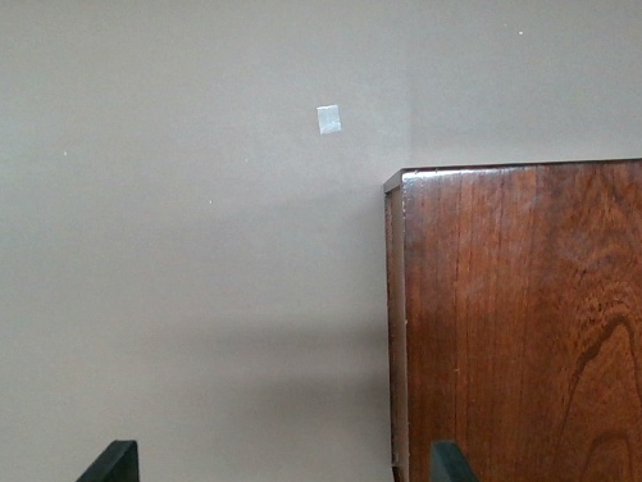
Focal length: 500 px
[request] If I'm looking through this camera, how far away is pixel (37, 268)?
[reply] Approx. 23.4 inches
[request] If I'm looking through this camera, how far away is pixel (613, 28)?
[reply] Approx. 21.5 inches
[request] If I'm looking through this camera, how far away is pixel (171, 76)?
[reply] Approx. 22.5 inches
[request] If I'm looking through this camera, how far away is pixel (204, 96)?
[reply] Approx. 22.5 inches
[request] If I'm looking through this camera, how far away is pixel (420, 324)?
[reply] Approx. 14.5 inches
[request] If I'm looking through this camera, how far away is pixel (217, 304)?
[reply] Approx. 23.1 inches
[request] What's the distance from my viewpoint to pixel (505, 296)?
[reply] Approx. 14.4 inches
